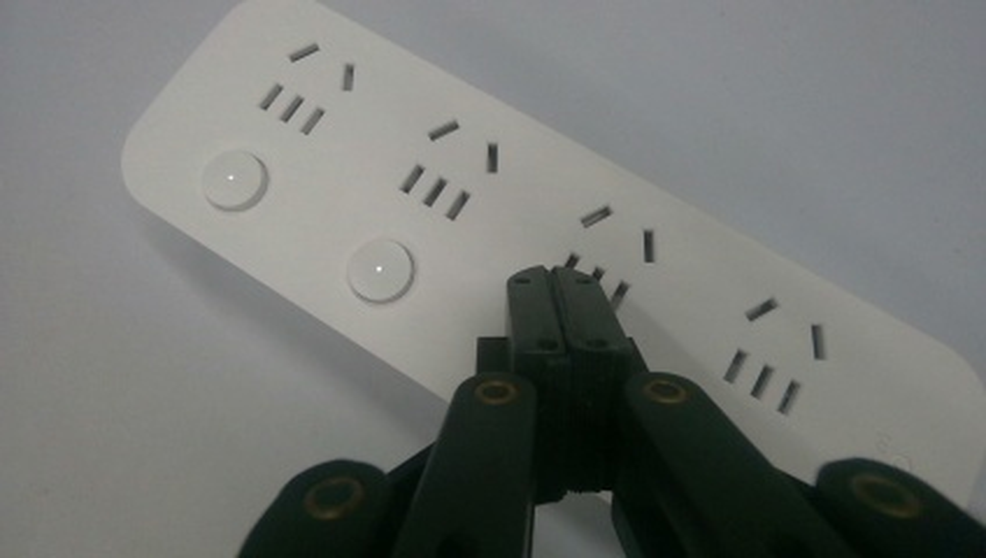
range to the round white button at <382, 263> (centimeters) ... 11.2
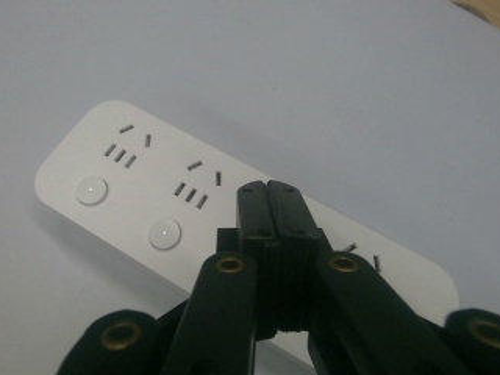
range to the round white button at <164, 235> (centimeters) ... 15.3
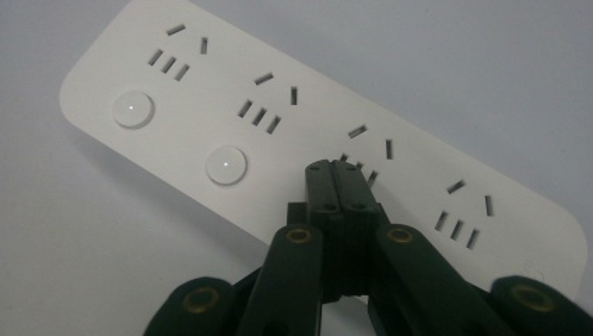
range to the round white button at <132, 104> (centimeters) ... 11.2
